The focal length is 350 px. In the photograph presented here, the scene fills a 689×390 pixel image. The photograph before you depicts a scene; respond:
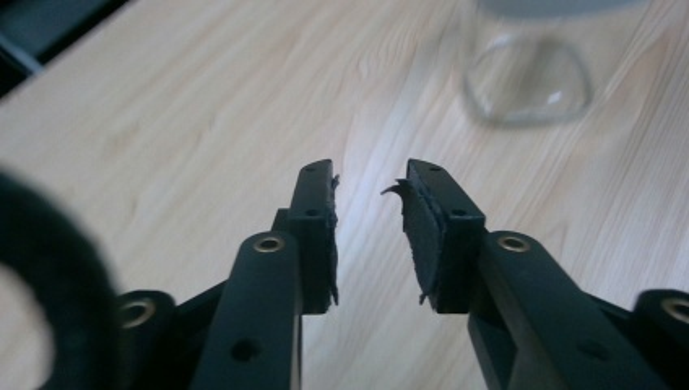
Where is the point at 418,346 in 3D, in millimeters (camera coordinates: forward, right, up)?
(164, 34, -71)

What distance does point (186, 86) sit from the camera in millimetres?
314

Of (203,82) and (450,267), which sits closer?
(450,267)

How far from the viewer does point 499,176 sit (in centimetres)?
19.9

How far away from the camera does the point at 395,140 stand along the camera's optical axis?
22.8 cm

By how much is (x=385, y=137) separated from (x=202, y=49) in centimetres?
22.2

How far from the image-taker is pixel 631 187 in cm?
17.9

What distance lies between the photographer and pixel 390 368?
162mm

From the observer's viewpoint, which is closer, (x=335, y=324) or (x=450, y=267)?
(x=450, y=267)

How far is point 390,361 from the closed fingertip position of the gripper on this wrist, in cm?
9.2

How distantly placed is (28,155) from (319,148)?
278 millimetres

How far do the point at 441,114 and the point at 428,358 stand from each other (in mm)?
147

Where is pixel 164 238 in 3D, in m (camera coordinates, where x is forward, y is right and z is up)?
(0.231, -0.118, -0.028)

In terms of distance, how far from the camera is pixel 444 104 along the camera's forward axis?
23.4 cm

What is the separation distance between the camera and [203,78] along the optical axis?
313 millimetres

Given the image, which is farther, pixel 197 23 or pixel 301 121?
pixel 197 23

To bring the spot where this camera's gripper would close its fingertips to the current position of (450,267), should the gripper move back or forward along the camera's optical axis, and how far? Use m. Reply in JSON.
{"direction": "back", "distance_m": 0.031}

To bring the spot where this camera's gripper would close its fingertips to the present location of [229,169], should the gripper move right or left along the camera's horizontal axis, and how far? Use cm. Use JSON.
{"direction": "left", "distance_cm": 9.1}

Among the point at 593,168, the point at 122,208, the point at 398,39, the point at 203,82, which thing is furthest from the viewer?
the point at 203,82

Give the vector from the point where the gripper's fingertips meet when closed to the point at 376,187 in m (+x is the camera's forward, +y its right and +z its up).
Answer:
(0.102, 0.009, 0.007)

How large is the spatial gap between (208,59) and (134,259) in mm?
196

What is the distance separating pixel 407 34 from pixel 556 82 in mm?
117

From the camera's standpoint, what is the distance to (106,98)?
335 millimetres

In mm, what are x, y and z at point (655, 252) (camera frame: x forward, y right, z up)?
(161, 143, -26)

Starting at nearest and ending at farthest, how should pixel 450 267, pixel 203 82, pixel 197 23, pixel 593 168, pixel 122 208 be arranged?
pixel 450 267, pixel 593 168, pixel 122 208, pixel 203 82, pixel 197 23

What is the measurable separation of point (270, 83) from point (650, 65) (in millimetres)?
258

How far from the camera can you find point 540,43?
243 millimetres
